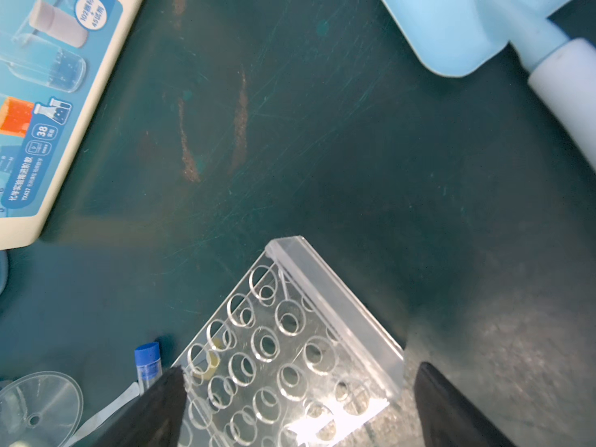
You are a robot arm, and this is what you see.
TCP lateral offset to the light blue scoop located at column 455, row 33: Right: 7 cm.
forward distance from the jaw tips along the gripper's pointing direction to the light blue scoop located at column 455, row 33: 8 cm.
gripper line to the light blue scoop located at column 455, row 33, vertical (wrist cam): Up: 10 cm.
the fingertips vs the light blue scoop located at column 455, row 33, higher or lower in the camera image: Lower.
